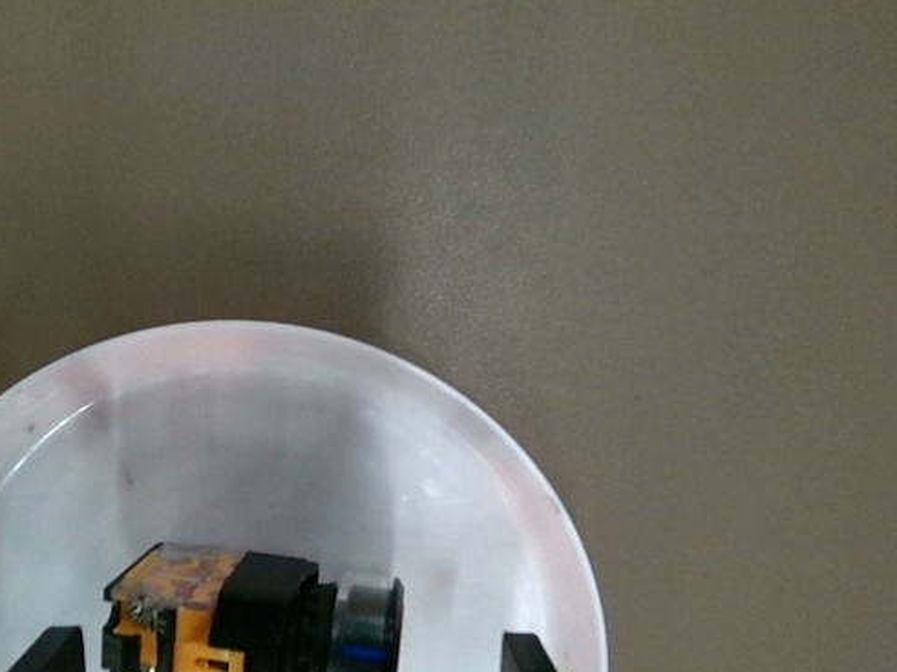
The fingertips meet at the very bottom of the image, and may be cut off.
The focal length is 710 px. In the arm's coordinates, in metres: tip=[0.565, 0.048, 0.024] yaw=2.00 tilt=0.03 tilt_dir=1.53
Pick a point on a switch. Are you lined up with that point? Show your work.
Switch: pixel (253, 641)
Spot straight below the gripper: (299, 649)
Error right in the image: about -0.010 m
Error up in the image: about 0.005 m
Image right, in the arm's axes = (cos(yaw), sin(yaw)) = (cos(2.00), sin(2.00)) = (-0.416, 0.909)
Image up, in the arm's axes = (-sin(yaw), cos(yaw)) = (-0.909, -0.416)
Move = error right * image right + error up * image up = -0.010 * (-0.416, 0.909) + 0.005 * (-0.909, -0.416) = (0.000, -0.011) m
New position = tip + move = (0.565, 0.048) + (0.000, -0.011) = (0.565, 0.037) m
Distance to move = sqrt(0.000^2 + (-0.011)^2) = 0.011 m
Lined up (within 0.02 m)? 0.011 < 0.02, so yes
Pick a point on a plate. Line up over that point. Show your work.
Plate: pixel (271, 426)
Spot straight below the gripper: (299, 649)
Error right in the image: about -0.007 m
Error up in the image: about 0.048 m
Image right, in the arm's axes = (cos(yaw), sin(yaw)) = (cos(2.00), sin(2.00)) = (-0.416, 0.909)
Image up, in the arm's axes = (-sin(yaw), cos(yaw)) = (-0.909, -0.416)
Move = error right * image right + error up * image up = -0.007 * (-0.416, 0.909) + 0.048 * (-0.909, -0.416) = (-0.041, -0.026) m
New position = tip + move = (0.565, 0.048) + (-0.041, -0.026) = (0.524, 0.022) m
Distance to move = sqrt((-0.041)^2 + (-0.026)^2) = 0.049 m
Lined up to begin with (within 0.02 m)? 0.049 >= 0.02, so no
